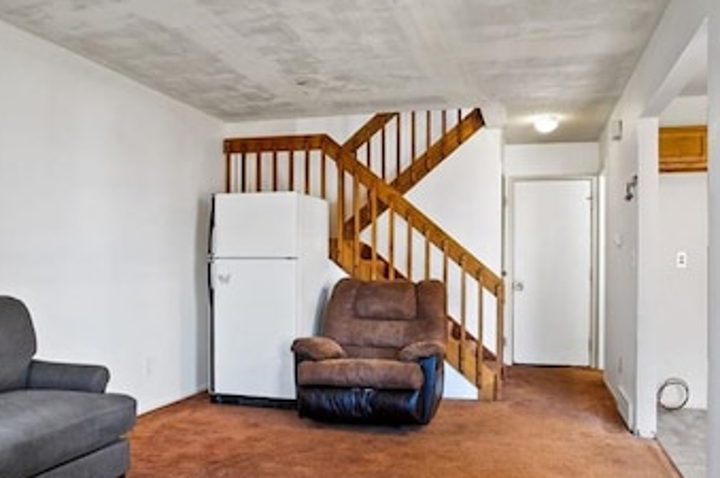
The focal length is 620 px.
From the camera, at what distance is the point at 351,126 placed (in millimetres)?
5756

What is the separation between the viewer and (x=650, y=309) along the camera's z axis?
3975 mm

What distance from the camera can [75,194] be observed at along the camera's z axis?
387 cm

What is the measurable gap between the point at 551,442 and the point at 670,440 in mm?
753

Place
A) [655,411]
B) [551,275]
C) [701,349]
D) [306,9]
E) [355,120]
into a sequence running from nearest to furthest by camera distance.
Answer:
[306,9] → [655,411] → [701,349] → [355,120] → [551,275]

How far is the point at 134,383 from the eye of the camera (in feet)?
14.2

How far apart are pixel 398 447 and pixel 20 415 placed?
6.96 feet

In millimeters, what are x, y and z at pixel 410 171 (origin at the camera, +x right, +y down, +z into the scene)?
(455, -590, 5595)

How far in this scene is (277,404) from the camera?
4.78 metres

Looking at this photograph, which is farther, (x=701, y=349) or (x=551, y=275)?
(x=551, y=275)

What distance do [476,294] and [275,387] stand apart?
1933mm

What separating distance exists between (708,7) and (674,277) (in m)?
2.87

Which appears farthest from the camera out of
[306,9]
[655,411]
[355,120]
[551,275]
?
[551,275]

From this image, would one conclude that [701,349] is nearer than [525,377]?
Yes

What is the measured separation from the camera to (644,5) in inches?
124

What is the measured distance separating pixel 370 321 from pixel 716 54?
307cm

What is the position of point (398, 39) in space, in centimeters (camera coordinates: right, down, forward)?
(22, -114, 367)

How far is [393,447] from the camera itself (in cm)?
371

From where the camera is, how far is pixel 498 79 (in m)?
4.46

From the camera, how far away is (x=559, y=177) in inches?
263

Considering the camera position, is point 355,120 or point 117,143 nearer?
point 117,143

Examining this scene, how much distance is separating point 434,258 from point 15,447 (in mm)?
3816

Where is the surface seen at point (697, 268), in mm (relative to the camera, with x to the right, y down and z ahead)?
(2533, 233, 4682)
